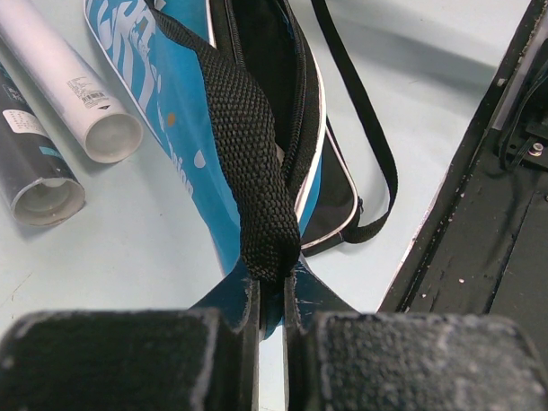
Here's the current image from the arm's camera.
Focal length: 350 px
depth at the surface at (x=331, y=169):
34.6 cm
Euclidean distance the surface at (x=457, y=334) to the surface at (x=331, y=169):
31.9 cm
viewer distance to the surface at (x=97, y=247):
36.2 cm
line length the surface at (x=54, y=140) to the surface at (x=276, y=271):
43.5 cm
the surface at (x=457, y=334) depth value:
3.3 cm
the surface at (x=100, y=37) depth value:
45.3 cm
